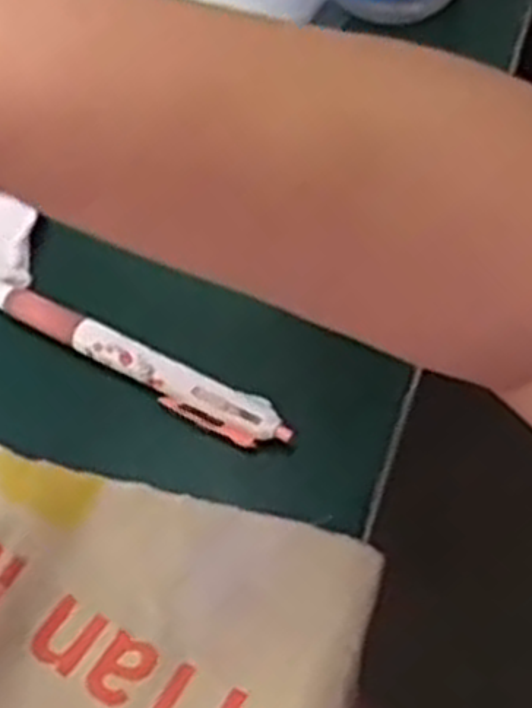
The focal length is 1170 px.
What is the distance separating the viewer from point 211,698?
0.38 meters

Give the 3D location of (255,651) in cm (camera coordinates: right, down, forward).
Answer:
(-0.4, 10.2, 39.3)

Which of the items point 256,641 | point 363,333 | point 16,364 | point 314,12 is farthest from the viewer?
point 314,12

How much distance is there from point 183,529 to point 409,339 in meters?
0.14

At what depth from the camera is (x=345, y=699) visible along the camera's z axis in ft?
1.29

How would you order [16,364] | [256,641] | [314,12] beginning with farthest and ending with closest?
1. [314,12]
2. [16,364]
3. [256,641]

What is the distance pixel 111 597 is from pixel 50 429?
4.15 inches

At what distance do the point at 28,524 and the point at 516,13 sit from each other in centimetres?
32.4

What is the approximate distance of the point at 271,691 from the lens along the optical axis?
1.266 feet

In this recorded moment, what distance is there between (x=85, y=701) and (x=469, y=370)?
0.562ft

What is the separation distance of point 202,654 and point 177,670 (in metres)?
0.01

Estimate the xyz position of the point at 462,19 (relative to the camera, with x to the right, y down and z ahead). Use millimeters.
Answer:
(89, -151, 551)

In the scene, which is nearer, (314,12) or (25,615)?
(25,615)

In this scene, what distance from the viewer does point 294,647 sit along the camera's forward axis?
39.4cm

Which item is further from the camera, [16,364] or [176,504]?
[16,364]

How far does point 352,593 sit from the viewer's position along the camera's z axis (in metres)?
0.41

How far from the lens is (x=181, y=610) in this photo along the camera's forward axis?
1.317 feet

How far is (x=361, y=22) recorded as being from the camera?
548 mm

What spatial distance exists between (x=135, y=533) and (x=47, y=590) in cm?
3.8

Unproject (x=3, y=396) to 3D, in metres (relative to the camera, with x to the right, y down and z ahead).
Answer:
(-0.109, 0.018, 0.484)

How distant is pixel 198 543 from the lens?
1.360ft

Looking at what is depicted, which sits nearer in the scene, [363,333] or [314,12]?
[363,333]

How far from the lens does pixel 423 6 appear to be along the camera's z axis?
0.54 metres
